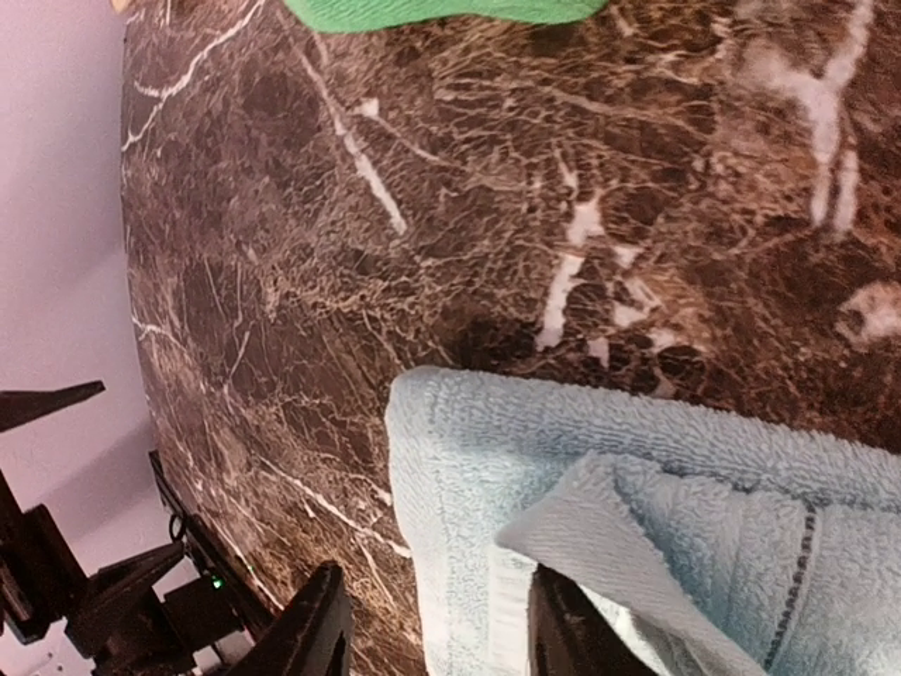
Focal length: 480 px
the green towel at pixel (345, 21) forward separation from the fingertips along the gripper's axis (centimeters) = 6.4
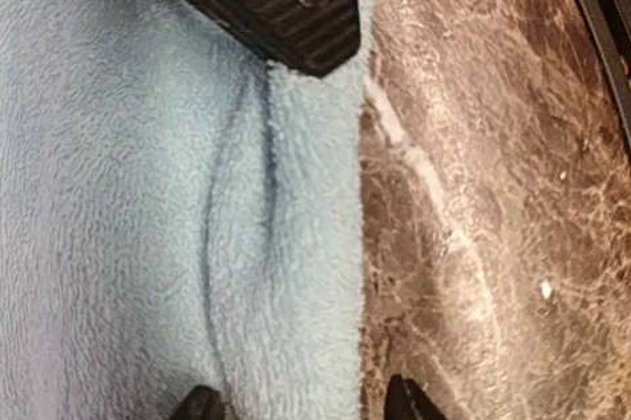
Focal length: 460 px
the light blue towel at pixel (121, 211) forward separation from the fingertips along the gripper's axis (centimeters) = 3.6
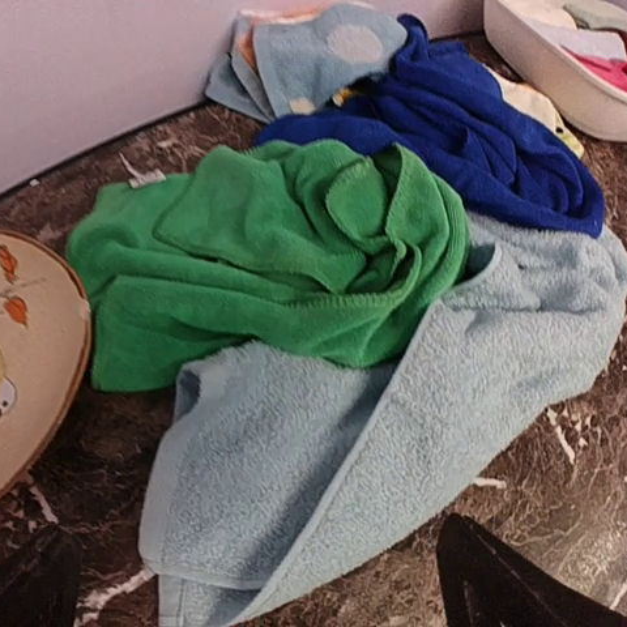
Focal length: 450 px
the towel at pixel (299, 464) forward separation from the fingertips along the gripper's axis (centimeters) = 11.2
